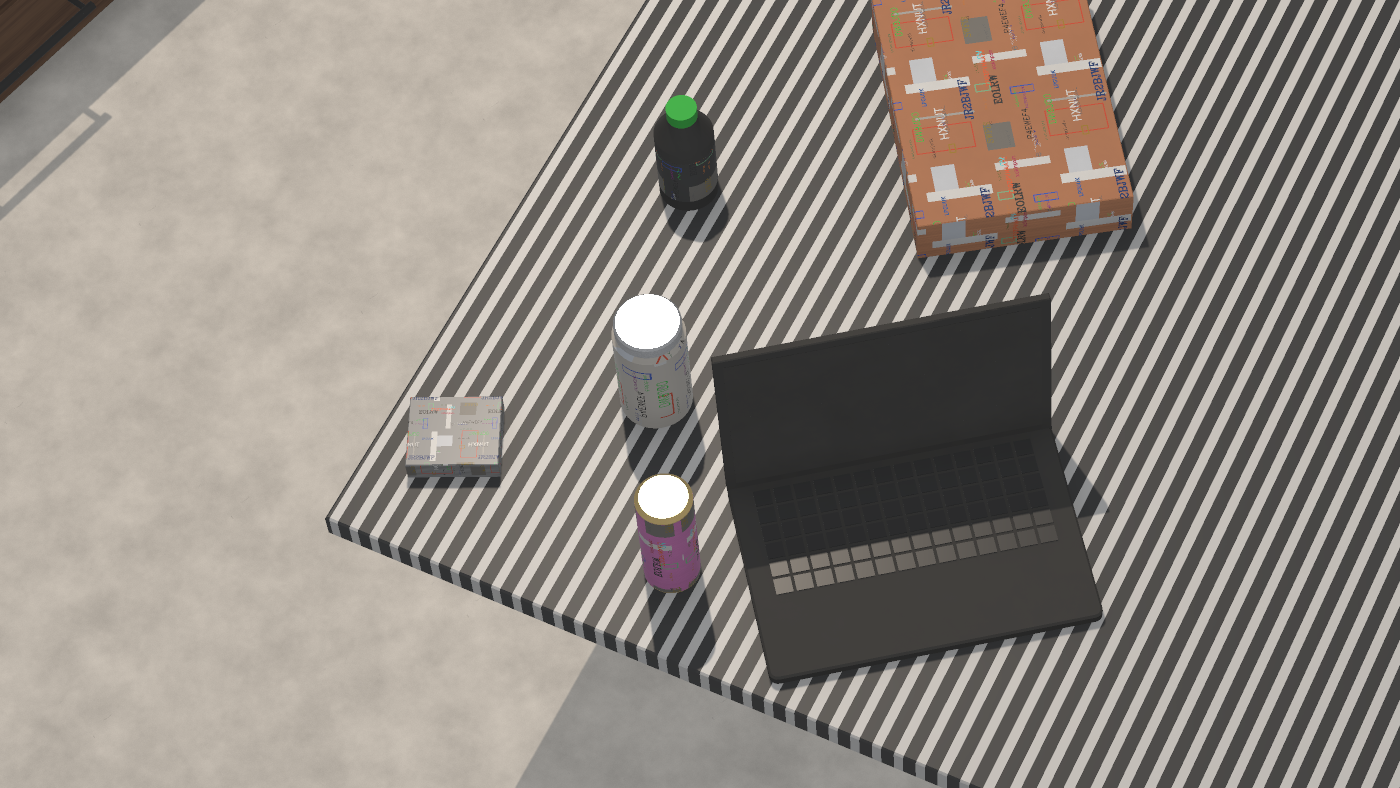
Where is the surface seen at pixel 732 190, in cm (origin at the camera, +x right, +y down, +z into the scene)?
(3.2, -19.9, 369.4)

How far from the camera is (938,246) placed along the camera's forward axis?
362.6 cm

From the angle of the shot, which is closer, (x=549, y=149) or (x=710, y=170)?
(x=710, y=170)

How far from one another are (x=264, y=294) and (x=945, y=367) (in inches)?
48.05

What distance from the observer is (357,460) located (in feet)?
13.997

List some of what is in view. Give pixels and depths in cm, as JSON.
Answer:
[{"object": "box", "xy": [455, 437], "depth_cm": 353.4}, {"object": "jar", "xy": [652, 361], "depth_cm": 345.2}]

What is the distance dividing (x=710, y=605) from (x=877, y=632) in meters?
0.157

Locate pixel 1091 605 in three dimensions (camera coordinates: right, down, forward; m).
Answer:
(0.354, 0.191, 3.416)

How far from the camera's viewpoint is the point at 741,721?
4.066 metres

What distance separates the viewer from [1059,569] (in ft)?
11.278

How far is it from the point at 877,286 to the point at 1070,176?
212mm

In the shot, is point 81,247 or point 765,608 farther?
point 81,247

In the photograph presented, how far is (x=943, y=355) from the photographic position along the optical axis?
3405 mm

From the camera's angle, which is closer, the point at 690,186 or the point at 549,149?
the point at 690,186

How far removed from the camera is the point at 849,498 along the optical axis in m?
3.488

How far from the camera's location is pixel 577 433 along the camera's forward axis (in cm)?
355.7

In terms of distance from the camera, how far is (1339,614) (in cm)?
341.1

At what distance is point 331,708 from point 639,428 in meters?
0.715
